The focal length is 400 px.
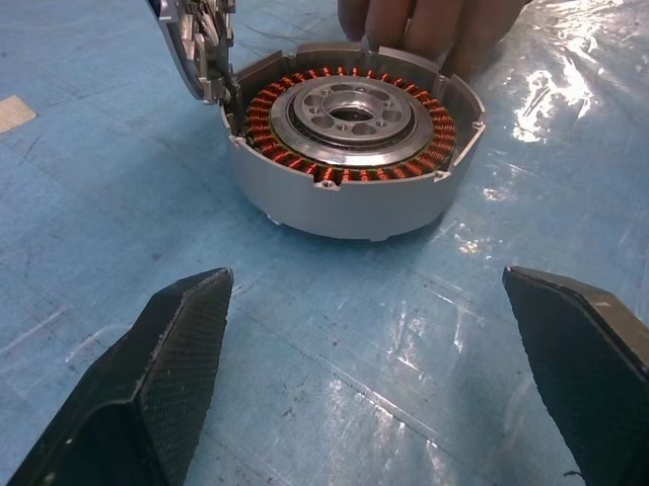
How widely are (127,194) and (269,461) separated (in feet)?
0.37

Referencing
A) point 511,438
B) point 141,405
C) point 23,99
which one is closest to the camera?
point 141,405

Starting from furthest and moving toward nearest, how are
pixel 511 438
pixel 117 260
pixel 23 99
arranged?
pixel 23 99, pixel 117 260, pixel 511 438

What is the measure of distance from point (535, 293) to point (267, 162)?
0.260 ft

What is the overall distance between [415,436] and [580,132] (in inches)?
7.09

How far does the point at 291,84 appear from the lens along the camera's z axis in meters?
0.16

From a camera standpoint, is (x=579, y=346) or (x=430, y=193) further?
(x=430, y=193)

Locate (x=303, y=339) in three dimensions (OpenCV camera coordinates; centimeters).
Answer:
(-0.7, 2.8, 12.1)

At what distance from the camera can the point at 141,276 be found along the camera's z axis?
0.429 feet

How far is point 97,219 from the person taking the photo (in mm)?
145

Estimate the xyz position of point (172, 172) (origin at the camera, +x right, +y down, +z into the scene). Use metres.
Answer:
(-0.064, -0.030, 0.163)

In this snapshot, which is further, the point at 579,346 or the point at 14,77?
the point at 14,77

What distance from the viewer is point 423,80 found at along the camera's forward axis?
168mm

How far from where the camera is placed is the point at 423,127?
0.15m

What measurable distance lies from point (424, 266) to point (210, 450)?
8.8 cm

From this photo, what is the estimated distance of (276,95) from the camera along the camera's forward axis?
0.16m

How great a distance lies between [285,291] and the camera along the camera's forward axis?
13.1cm

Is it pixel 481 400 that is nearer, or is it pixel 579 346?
pixel 579 346

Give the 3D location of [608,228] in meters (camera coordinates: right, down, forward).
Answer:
(0.112, -0.007, 0.158)

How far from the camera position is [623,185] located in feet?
0.58

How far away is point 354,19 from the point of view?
0.663 ft

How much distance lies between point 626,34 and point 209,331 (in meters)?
0.36

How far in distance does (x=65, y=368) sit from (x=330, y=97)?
12.6 centimetres
